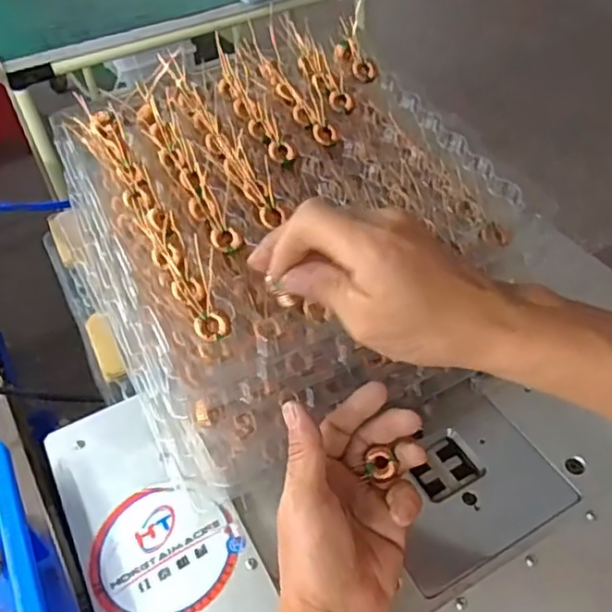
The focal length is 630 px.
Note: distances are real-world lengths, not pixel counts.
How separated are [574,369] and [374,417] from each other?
0.453 ft

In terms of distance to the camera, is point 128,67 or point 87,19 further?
point 128,67

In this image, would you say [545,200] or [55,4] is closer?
[55,4]

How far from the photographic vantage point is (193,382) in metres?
0.406

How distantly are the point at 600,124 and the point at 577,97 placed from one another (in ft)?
0.806

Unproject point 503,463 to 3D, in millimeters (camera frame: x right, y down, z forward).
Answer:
(148, 118, 469)

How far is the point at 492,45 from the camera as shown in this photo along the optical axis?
7.298 ft

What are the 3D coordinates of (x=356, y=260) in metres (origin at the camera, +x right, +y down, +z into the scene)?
(0.025, -0.022, 0.304)

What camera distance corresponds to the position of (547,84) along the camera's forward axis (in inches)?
81.68

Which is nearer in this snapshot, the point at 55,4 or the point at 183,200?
the point at 183,200

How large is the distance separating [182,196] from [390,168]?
0.161 metres

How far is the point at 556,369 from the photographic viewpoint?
1.012 feet

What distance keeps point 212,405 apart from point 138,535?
109 mm

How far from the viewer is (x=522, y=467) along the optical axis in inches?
18.30

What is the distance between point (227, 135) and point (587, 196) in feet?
4.722

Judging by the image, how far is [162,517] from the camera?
44.2 cm

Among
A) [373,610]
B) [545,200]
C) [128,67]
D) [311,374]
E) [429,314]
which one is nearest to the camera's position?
[429,314]

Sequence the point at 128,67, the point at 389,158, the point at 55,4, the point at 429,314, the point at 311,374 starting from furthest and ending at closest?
the point at 128,67 > the point at 55,4 > the point at 389,158 > the point at 311,374 > the point at 429,314

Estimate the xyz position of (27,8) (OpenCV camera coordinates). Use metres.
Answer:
(-0.534, -0.570, 1.216)

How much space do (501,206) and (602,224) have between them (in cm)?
127.6

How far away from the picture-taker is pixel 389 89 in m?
0.536

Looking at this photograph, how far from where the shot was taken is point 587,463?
0.461 metres

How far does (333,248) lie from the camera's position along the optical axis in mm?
310
